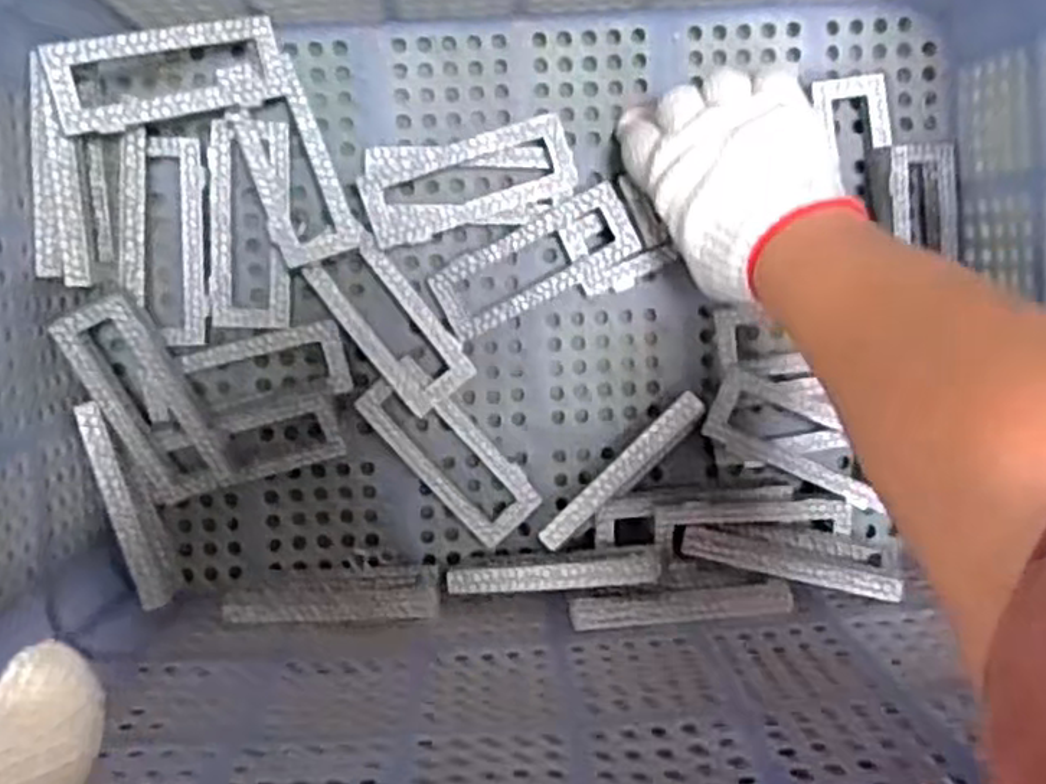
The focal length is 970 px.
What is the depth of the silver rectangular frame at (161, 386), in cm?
50.7
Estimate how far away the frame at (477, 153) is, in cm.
52.0
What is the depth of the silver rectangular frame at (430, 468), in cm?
54.5
